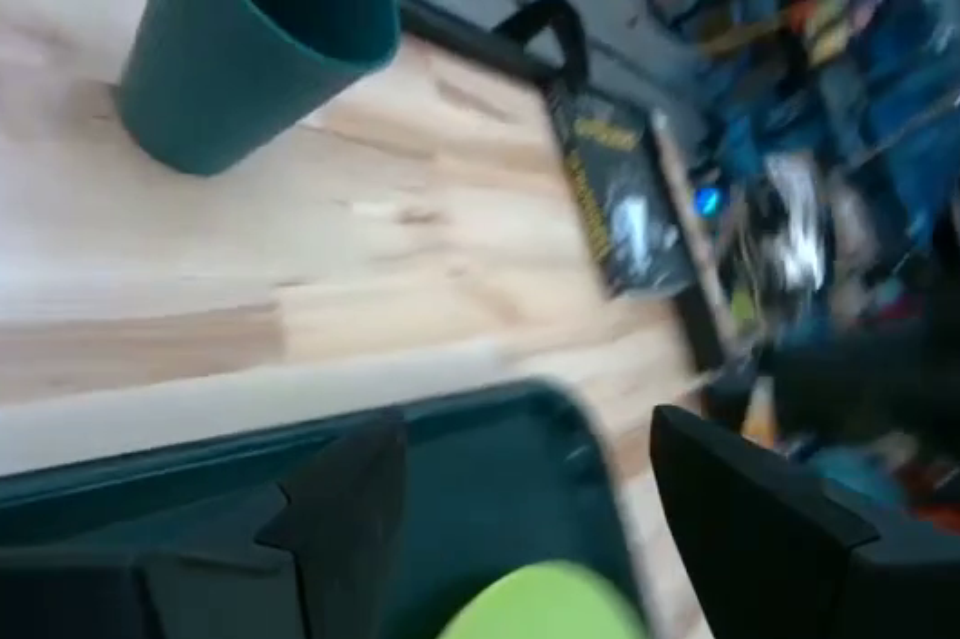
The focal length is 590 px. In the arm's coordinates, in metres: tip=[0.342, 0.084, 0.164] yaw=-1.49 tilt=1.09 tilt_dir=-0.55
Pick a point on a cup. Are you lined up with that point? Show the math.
Cup: pixel (238, 62)
Spot straight below the gripper: (156, 521)
Offset right in the picture: about -0.038 m, after correcting for the viewing angle (in raw pixels, the point is right of the landing spot)
Offset up in the picture: about 0.136 m
Picture right, in the arm's axes = (cos(yaw), sin(yaw)) = (cos(-1.49), sin(-1.49)) = (0.081, -0.997)
Picture up, in the arm's axes = (-sin(yaw), cos(yaw)) = (0.997, 0.081)
Move = offset right * picture right + offset up * picture up = -0.038 * (0.081, -0.997) + 0.136 * (0.997, 0.081) = (0.133, 0.049) m
Goal = tip + move = (0.342, 0.084) + (0.133, 0.049) = (0.475, 0.133) m
Distance to move = sqrt(0.133^2 + 0.049^2) = 0.142 m
Lined up (within 0.02 m)? 0.142 >= 0.02, so no
